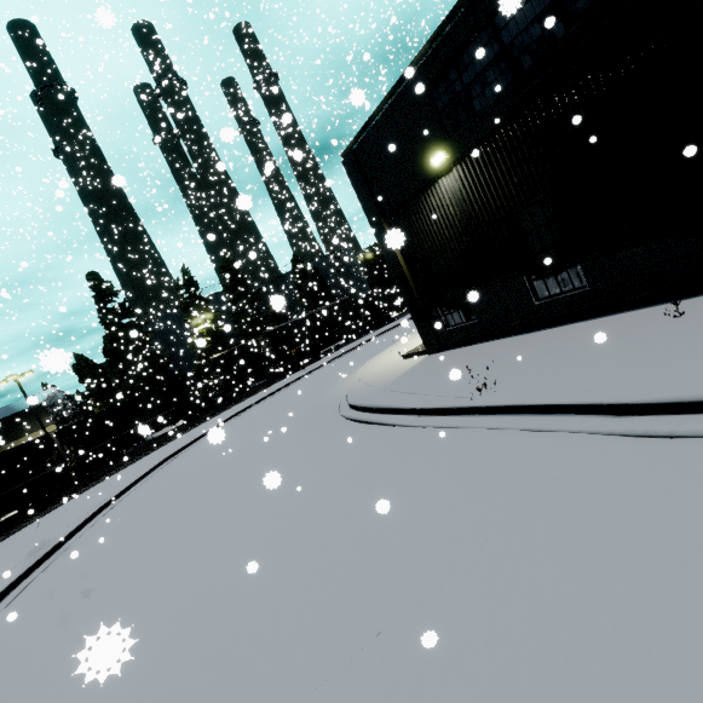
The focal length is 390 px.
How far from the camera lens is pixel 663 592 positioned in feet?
9.05

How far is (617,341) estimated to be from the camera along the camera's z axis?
23.6ft

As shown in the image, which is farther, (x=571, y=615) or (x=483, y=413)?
(x=483, y=413)

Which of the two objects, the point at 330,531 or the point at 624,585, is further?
the point at 330,531

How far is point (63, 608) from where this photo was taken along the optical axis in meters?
7.58

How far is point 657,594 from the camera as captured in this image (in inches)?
109

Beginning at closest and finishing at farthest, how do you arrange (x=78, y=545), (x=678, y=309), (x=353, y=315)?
(x=678, y=309)
(x=78, y=545)
(x=353, y=315)

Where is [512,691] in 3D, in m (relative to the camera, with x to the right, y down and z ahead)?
(1.09, 2.31, 2.58)

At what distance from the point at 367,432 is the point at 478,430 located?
135 inches

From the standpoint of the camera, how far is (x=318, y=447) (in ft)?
34.0

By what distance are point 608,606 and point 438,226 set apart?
10860mm

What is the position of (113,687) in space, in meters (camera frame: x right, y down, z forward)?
(-2.81, 3.98, 4.53)

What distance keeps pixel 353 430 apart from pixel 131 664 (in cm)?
653

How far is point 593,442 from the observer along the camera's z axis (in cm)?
492

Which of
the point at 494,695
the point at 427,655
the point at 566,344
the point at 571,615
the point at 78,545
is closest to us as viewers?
the point at 494,695

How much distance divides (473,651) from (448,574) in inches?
35.6

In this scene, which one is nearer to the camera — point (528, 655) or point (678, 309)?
point (528, 655)

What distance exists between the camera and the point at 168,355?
5033 cm

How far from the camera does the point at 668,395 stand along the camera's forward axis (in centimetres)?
465

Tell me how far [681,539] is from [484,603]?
1673 millimetres

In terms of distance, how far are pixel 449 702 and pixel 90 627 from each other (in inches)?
253

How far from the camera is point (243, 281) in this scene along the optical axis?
49425 mm

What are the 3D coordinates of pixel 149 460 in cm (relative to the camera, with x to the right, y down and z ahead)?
(-1198, 648, 2293)
